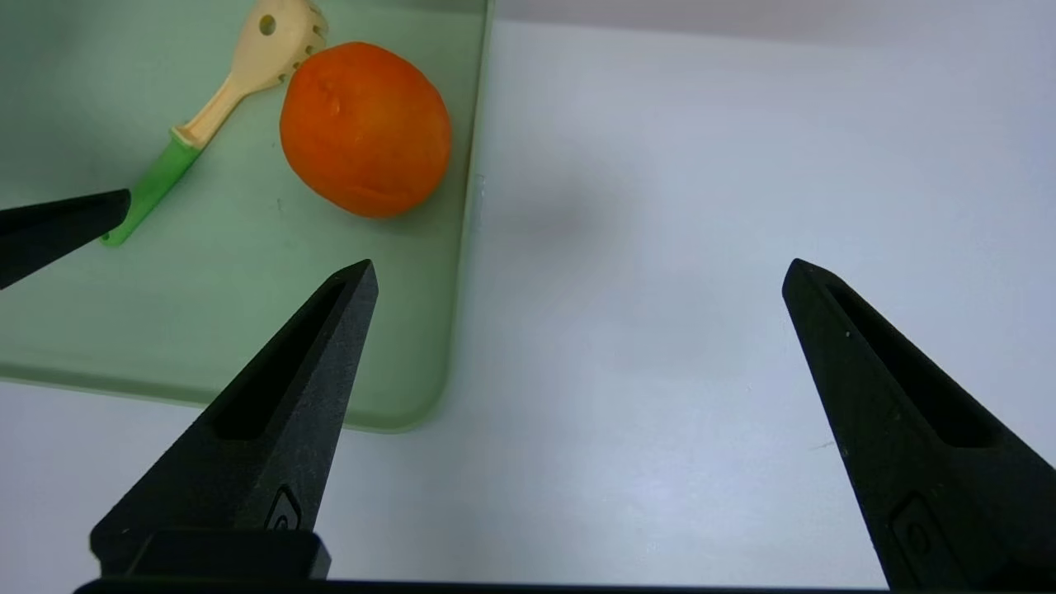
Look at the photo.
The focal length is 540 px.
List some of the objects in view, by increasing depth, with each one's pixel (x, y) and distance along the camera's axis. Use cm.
- orange round fruit: [360, 125]; 21.7 cm
- green tray: [93, 91]; 29.9 cm

